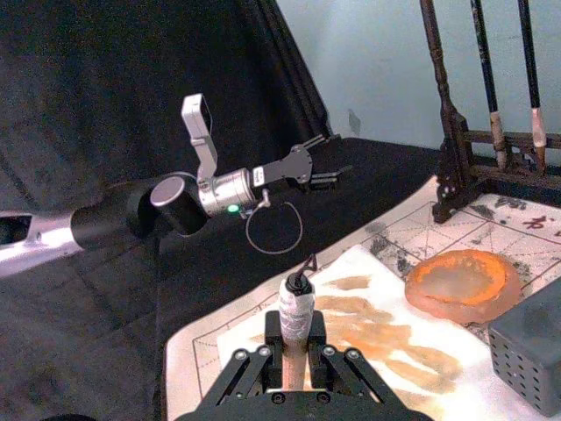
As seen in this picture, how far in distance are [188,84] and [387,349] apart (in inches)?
33.16

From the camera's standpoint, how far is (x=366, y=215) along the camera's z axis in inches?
22.27

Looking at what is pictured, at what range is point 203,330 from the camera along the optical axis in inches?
18.79

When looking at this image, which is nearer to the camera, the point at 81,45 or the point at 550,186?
the point at 550,186

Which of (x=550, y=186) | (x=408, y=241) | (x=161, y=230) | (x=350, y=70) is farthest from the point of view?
(x=161, y=230)

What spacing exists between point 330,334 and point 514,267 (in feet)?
0.66

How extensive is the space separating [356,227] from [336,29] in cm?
49.1

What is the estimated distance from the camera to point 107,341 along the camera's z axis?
969mm

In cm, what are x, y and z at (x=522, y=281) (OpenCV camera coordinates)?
(23.6, 6.8, 32.9)

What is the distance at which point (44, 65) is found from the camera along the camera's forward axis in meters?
0.79

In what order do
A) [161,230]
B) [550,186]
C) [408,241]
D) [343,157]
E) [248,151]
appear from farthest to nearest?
1. [248,151]
2. [161,230]
3. [343,157]
4. [408,241]
5. [550,186]

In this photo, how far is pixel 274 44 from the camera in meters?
0.98

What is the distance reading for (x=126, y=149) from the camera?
89.6 cm

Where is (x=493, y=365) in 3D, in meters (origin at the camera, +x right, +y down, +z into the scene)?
(0.159, 0.114, 0.252)

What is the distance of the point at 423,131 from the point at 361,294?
428mm

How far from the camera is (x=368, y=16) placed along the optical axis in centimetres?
65.7

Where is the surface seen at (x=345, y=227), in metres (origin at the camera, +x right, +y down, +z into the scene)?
(0.109, 0.027, 0.561)

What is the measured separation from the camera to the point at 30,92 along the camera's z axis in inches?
30.97

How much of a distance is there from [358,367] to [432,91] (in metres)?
0.60

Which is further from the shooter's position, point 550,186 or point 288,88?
point 288,88

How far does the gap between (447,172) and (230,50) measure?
29.24 inches

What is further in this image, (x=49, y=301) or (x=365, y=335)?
(x=49, y=301)

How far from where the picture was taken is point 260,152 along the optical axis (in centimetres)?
105.5
